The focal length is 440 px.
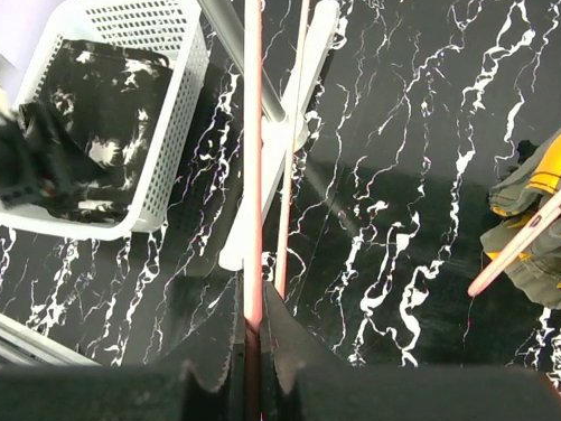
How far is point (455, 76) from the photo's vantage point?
522 mm

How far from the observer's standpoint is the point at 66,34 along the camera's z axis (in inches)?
25.47

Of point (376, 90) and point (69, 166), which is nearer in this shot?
point (69, 166)

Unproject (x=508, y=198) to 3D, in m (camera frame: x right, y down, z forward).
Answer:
(0.197, -0.010, 0.388)

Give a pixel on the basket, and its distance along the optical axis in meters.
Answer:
(179, 89), 0.516 meters

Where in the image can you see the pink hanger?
(254, 129)

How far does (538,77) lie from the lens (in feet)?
1.612

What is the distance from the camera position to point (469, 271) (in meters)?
0.446

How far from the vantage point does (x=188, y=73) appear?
536 millimetres

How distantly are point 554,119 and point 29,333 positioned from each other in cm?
70.7

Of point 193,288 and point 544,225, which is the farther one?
point 193,288

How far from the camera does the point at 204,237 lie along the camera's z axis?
55.6 centimetres

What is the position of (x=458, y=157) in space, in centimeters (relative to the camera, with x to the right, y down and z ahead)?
(19.3, -5.7, 48.9)

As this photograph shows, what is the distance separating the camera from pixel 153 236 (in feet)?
1.908

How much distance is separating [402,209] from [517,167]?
0.401 feet

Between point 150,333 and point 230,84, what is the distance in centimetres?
35.5

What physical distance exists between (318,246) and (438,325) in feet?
0.493

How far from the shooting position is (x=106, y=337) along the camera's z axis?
1.814ft

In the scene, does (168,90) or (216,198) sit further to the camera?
(216,198)
